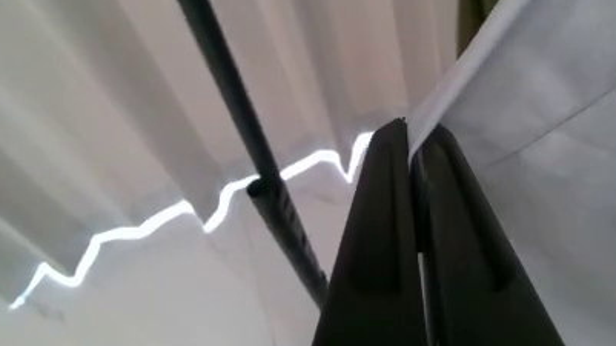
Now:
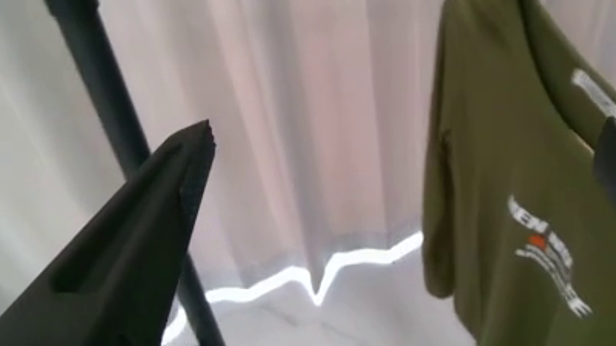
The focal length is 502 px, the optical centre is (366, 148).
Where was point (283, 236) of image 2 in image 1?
[308, 119]
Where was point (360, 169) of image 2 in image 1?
[376, 44]
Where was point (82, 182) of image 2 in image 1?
[110, 82]
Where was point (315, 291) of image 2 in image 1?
[345, 170]
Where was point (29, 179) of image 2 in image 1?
[59, 85]
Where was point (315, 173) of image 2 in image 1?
[333, 52]
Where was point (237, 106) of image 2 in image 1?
out of view
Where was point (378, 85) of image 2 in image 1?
out of view
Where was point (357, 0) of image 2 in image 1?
out of view
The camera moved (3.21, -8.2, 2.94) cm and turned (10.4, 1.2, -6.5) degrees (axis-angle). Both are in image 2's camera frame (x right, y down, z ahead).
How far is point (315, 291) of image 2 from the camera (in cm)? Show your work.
In image 1: (345, 170)
Lens distortion: small
With the camera's turn undone = (345, 170) rotated by (-10.4, -1.2, 6.5) degrees = (326, 260)
Parallax in y = 260 − 291 = -31 px
Pixels from centre = 260 − 148 = 112 px
Depth = (focal length × move down − pixels from centre × move ahead) ÷ parallax = (502 × (-8.2) − 112 × 2.94) ÷ (-31) = (-4116.4 − 329.28) ÷ (-31) = -4445.68 ÷ (-31) = 143.4 cm
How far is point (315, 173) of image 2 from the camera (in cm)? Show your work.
In image 1: (333, 52)
Lens distortion: small
With the camera's turn undone = (333, 52) rotated by (-10.4, -1.2, 6.5) degrees = (329, 140)
Parallax in y = 140 − 173 = -33 px
Pixels from centre = 140 − 148 = -8 px
Depth = (focal length × move down − pixels from centre × move ahead) ÷ parallax = (502 × (-8.2) − (-8) × 2.94) ÷ (-33) = (-4116.4 − (-23.52)) ÷ (-33) = -4092.88 ÷ (-33) = 124.0 cm
